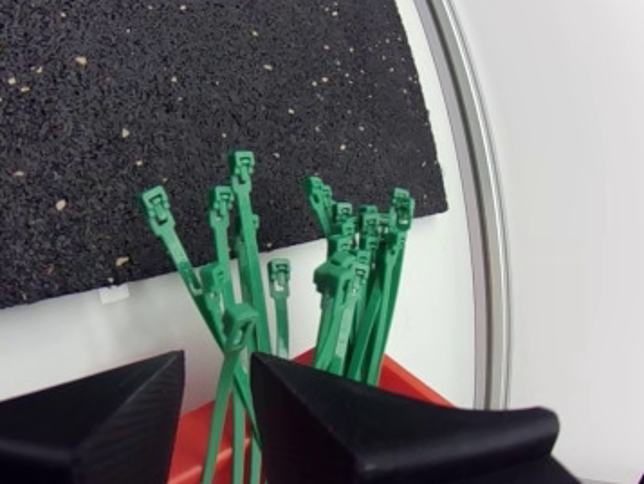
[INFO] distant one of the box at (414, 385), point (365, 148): point (365, 148)
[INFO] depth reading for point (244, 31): 228mm
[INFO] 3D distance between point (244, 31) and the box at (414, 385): 221mm
